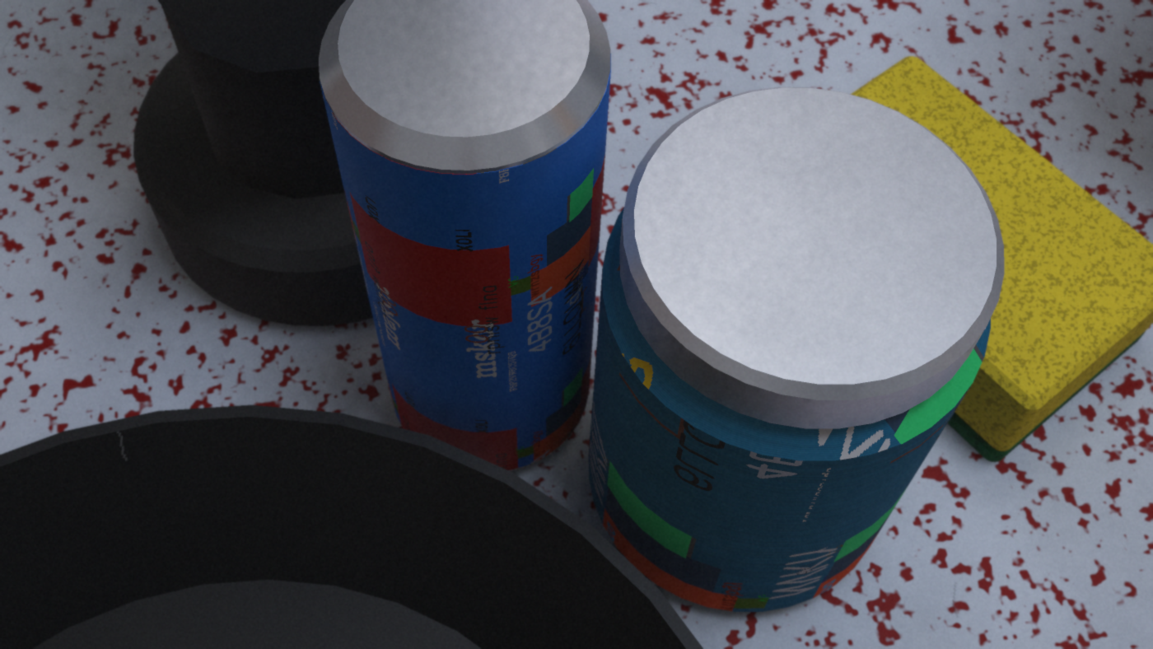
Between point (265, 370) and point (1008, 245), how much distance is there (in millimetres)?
201

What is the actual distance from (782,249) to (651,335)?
28mm

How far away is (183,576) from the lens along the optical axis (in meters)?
0.301

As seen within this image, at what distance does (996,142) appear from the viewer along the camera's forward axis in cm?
34.3

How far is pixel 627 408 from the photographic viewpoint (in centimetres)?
24.9

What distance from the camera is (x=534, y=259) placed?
0.241 meters

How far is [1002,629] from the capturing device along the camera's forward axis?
12.06 inches

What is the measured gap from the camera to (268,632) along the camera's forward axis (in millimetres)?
298

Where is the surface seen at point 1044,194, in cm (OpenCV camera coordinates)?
(12.6, -3.5, 33.4)

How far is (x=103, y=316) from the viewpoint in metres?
0.347

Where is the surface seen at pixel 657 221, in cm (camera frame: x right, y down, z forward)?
(1.5, -1.9, 22.8)

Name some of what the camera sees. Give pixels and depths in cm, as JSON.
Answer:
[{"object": "jar", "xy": [782, 339], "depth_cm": 21.6}]

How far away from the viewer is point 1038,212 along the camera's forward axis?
0.331 m

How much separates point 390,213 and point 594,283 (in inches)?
2.50

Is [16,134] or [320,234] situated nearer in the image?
[320,234]

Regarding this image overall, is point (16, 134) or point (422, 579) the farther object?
point (16, 134)

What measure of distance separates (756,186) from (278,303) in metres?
0.152

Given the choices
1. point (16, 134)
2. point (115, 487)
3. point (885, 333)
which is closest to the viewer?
point (885, 333)
